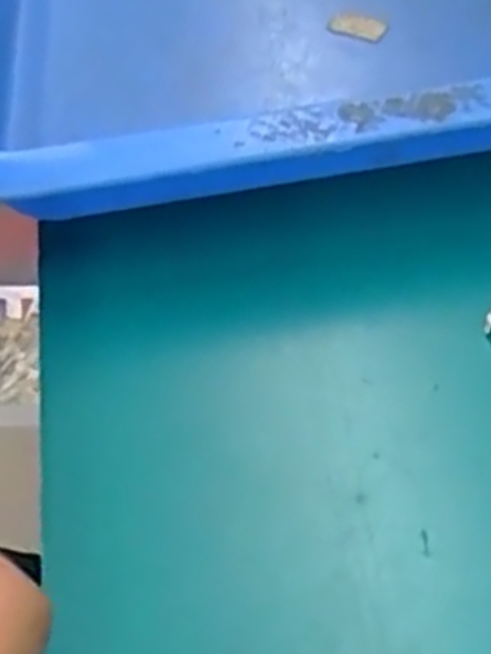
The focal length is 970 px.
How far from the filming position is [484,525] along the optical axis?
1.056 ft

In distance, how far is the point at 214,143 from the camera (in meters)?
0.255

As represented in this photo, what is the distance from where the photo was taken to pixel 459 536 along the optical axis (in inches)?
12.64

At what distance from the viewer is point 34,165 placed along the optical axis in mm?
255

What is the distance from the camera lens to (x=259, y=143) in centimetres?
25.1

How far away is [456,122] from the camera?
248 millimetres

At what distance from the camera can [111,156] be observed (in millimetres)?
255

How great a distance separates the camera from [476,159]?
0.930 ft

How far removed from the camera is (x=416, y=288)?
11.65 inches
